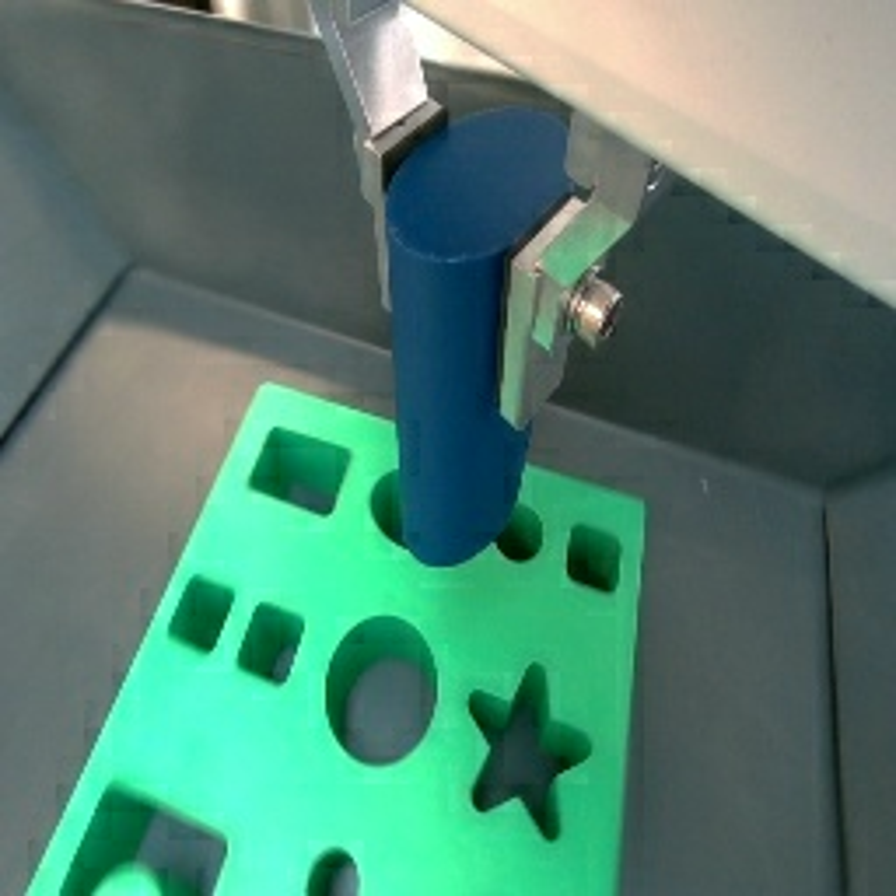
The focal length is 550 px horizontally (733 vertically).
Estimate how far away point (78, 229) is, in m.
0.426
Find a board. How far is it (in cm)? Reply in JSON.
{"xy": [260, 561], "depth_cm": 28.5}
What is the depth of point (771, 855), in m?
0.267
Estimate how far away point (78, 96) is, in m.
0.376
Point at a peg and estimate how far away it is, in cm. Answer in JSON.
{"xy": [467, 351], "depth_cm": 12.2}
